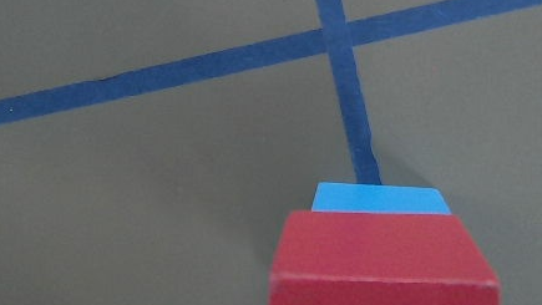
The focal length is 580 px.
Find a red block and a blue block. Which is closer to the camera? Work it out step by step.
Red block: at (381, 300), depth ~ 12.6 cm
Blue block: at (381, 201), depth ~ 21.2 cm
Comparison: 12.6 < 21.2
Closer to the camera: red block
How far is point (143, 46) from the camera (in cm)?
23.5
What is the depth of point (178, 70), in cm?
23.5
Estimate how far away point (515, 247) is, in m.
0.23
